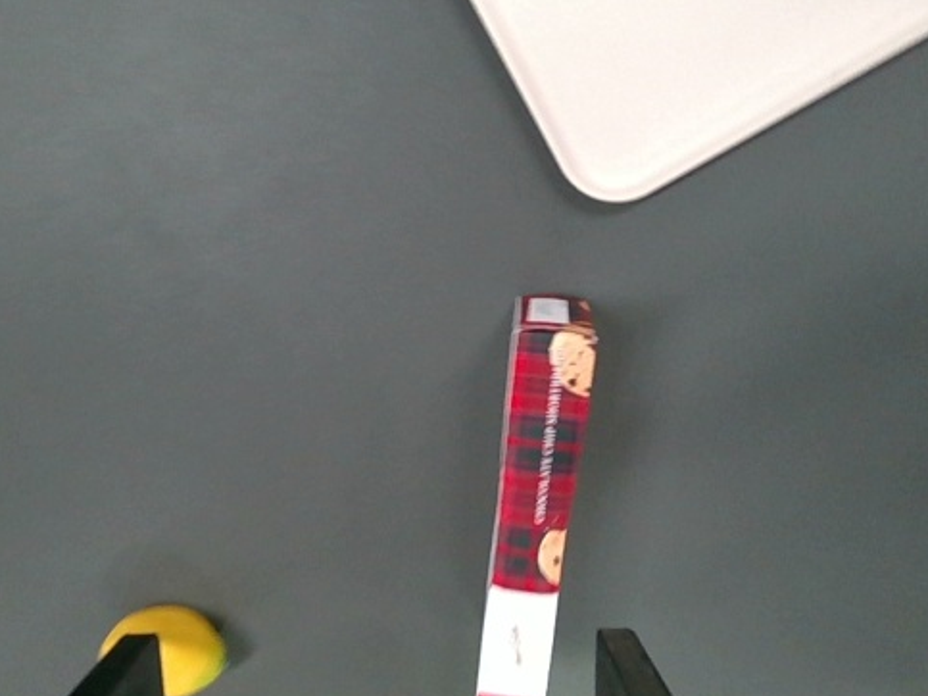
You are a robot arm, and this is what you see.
> Going by the picture, should the tray at (711, 37) be shifted left or right to make it more off-centre?
Right.
> If this photo were cut into a left photo and a right photo, which one, right or left, would the tray at (711, 37) mostly be missing from?
Left.
